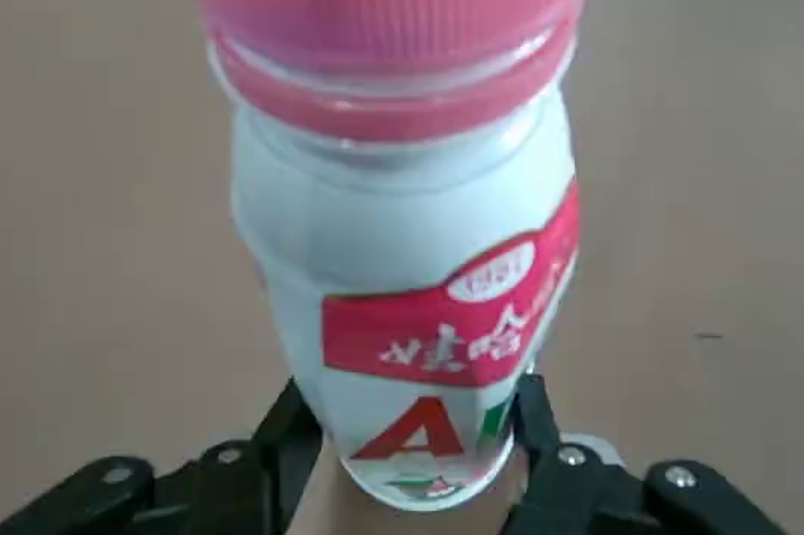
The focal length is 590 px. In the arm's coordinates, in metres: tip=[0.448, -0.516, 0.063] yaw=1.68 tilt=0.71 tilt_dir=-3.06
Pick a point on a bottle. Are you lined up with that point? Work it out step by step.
Bottle: at (418, 205)
Where the gripper would land, going straight down: (419, 401)
Offset right in the picture ≈ 0.004 m
Offset up in the picture ≈ -0.004 m
Picture right, in the arm's axes = (cos(yaw), sin(yaw)) = (cos(1.68), sin(1.68)) = (-0.109, 0.994)
Picture up, in the arm's axes = (-sin(yaw), cos(yaw)) = (-0.994, -0.109)
Move = offset right × picture right + offset up × picture up = 0.004 × (-0.109, 0.994) + (-0.004) × (-0.994, -0.109) = (0.004, 0.004) m
Goal = tip + move = (0.448, -0.516) + (0.004, 0.004) = (0.452, -0.512) m
Distance to move = √(0.004² + 0.004²) = 0.006 m
Lined up (within 0.02 m)? 0.006 < 0.02, so yes
